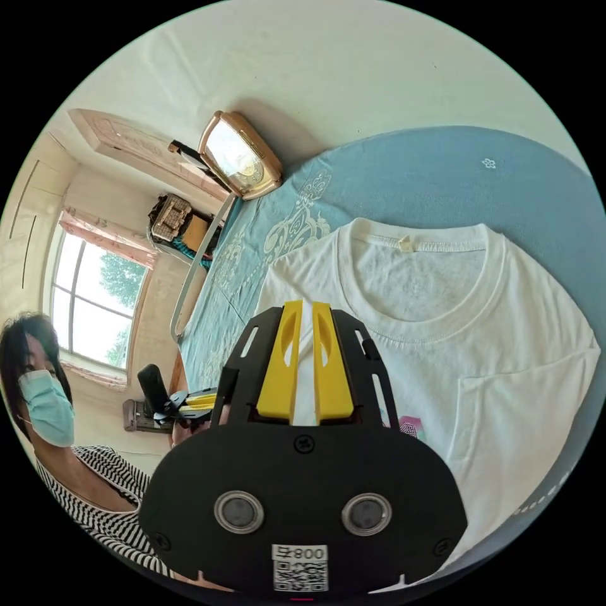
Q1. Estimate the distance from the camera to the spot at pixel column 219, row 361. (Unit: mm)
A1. 526 mm

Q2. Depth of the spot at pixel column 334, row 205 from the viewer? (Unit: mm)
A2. 357 mm

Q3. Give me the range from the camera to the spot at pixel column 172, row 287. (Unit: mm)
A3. 2697 mm

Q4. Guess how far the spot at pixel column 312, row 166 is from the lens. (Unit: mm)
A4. 489 mm

